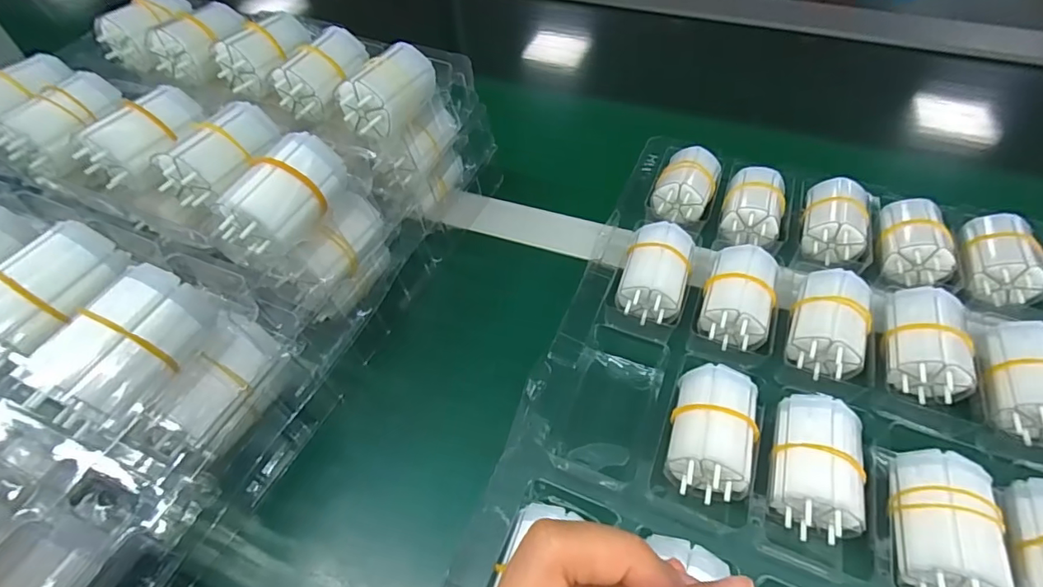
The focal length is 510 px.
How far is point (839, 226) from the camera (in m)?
0.343
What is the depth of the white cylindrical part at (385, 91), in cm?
30.7
